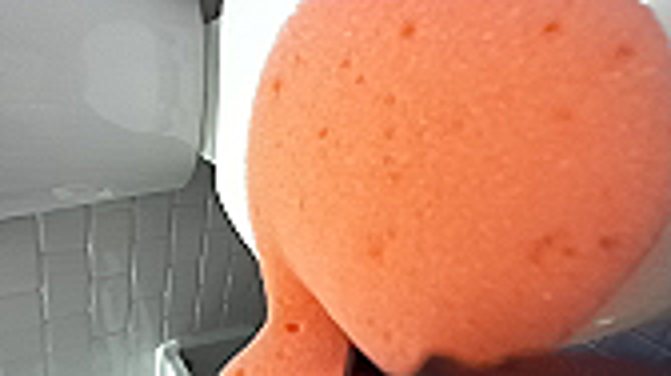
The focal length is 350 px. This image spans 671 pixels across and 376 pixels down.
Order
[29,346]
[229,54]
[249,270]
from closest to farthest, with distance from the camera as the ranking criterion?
[229,54]
[29,346]
[249,270]

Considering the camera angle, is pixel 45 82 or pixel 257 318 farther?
pixel 257 318

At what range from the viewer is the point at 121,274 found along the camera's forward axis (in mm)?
785

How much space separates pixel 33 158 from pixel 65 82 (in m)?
0.110

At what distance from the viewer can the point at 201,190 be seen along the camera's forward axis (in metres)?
0.833

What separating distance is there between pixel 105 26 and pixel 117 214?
1.360ft

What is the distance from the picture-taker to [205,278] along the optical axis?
92.9 centimetres

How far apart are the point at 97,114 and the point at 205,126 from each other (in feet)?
0.477

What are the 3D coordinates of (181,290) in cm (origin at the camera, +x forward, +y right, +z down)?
(89.8, -37.2, 25.5)

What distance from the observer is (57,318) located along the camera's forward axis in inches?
28.83

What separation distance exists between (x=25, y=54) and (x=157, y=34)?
0.155 meters

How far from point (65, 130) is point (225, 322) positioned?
735 millimetres

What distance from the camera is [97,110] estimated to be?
0.474m

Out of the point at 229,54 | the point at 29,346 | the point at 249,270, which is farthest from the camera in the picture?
the point at 249,270

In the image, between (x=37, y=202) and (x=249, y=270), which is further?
(x=249, y=270)

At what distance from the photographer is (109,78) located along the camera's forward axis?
1.543 ft

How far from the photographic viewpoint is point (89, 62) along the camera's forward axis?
453 mm

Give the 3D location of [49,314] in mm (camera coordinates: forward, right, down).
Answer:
(719, -574, 255)

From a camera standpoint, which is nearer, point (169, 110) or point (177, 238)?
point (169, 110)

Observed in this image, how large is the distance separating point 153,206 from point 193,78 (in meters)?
0.372

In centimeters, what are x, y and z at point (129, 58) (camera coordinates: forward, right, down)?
(47.7, -27.0, -18.3)

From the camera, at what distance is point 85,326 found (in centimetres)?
77.5

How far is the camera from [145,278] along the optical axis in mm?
823
